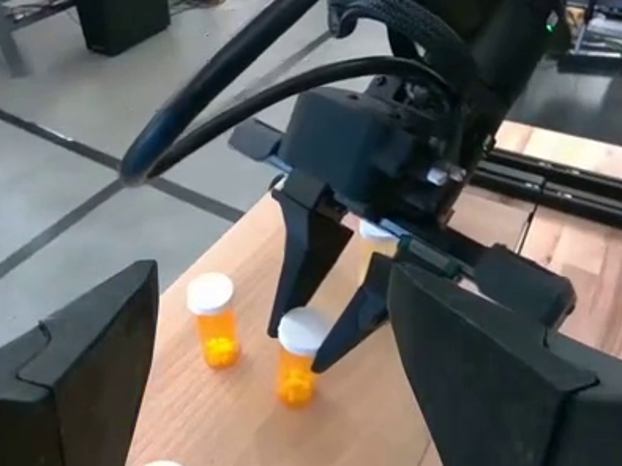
<question>Held up as a printed transparency and seen from its reverse side, which side of the yellow bottle at [210, 288] would the white cap at [305, 327] be on, right or left?</question>
<answer>Left.</answer>
<question>If the white cap at [305, 327] got shoved away from the yellow bottle at [210, 288], would it move to the right from the camera's view?</question>
<answer>Yes.</answer>
